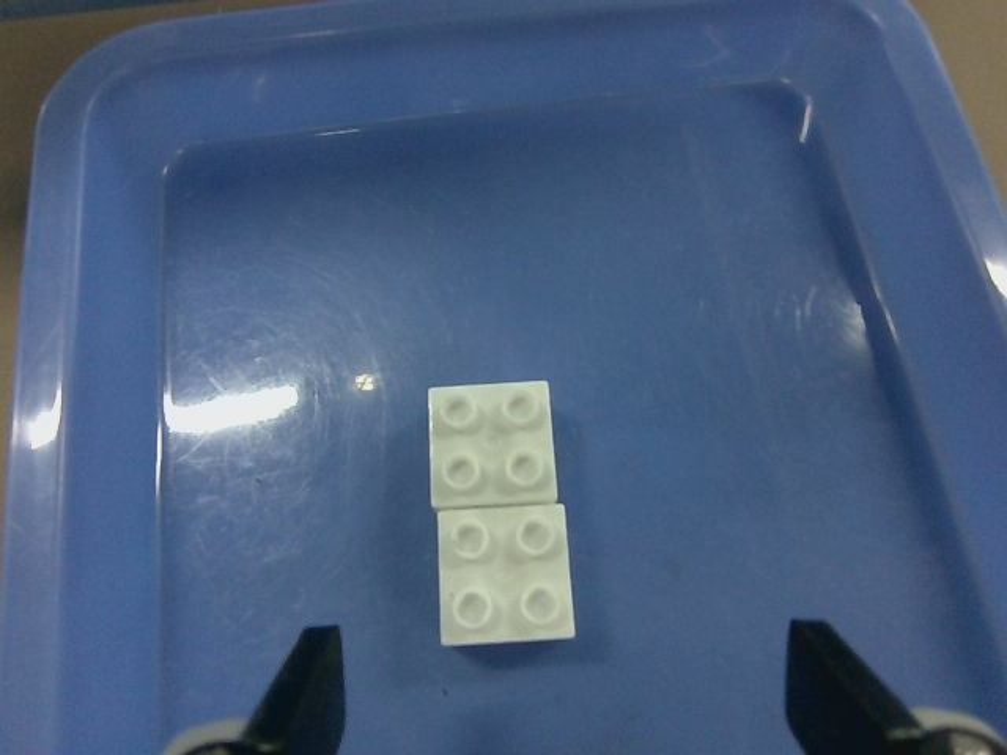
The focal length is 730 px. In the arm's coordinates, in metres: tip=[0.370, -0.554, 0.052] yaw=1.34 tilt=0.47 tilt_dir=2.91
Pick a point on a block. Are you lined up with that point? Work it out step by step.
Block: at (505, 557)
Spot straight below the gripper: (558, 647)
Gap right in the picture ~ -0.012 m
Gap up in the picture ~ 0.021 m
Picture right, in the arm's axes = (cos(yaw), sin(yaw)) = (cos(1.34), sin(1.34)) = (0.229, 0.973)
Picture up, in the arm's axes = (-sin(yaw), cos(yaw)) = (-0.973, 0.229)
Move = gap right * picture right + gap up * picture up = -0.012 * (0.229, 0.973) + 0.021 * (-0.973, 0.229) = (-0.023, -0.007) m
New position = tip + move = (0.370, -0.554) + (-0.023, -0.007) = (0.347, -0.561) m
Distance to move = sqrt((-0.023)**2 + (-0.007)**2) = 0.024 m
Lined up (within 0.02 m)? 0.024 >= 0.02, so no
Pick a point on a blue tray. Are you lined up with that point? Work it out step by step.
Blue tray: at (715, 219)
Spot straight below the gripper: (558, 647)
Gap right in the picture ~ 0.057 m
Gap up in the picture ~ 0.128 m
Picture right, in the arm's axes = (cos(yaw), sin(yaw)) = (cos(1.34), sin(1.34)) = (0.229, 0.973)
Picture up, in the arm's axes = (-sin(yaw), cos(yaw)) = (-0.973, 0.229)
Move = gap right * picture right + gap up * picture up = 0.057 * (0.229, 0.973) + 0.128 * (-0.973, 0.229) = (-0.111, 0.085) m
New position = tip + move = (0.370, -0.554) + (-0.111, 0.085) = (0.259, -0.469) m
Distance to move = sqrt((-0.111)**2 + 0.085**2) = 0.140 m
Lined up (within 0.02 m)? 0.140 >= 0.02, so no
